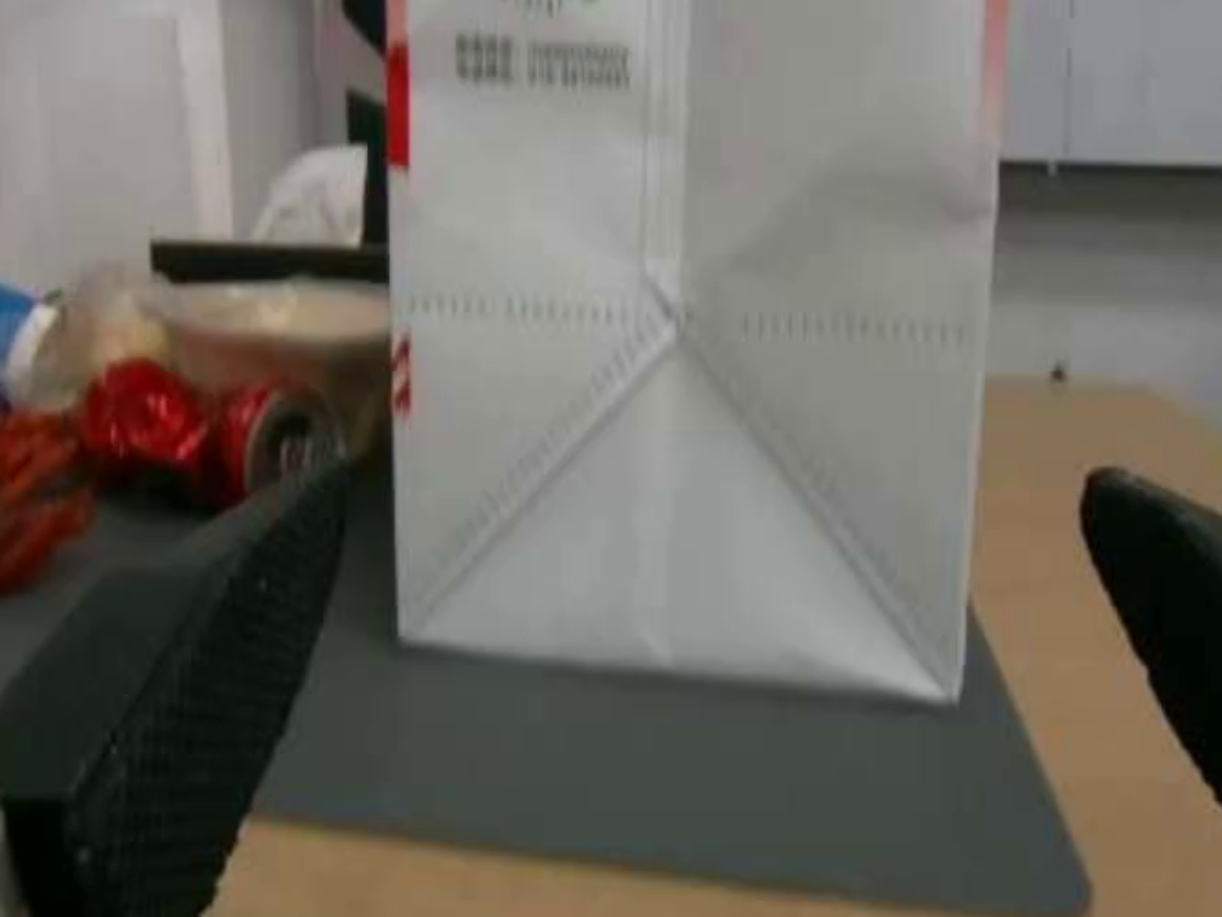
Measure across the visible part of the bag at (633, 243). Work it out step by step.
True size ≈ 18.9 cm
Edges: (390, 243), (993, 243)
Apparent size = 993 − 390 = 603 px
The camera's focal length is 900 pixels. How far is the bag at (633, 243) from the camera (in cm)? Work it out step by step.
Distance from the camera = focal length × true size / apparent size = 900 × 18.9 / 603 = 28.2 cm
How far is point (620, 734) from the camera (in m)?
0.279
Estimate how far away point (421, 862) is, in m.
0.228
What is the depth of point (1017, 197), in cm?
270.3
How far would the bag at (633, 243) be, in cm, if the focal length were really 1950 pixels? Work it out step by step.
Distance from the camera = focal length × true size / apparent size = 1950 × 18.9 / 603 = 61.1 cm
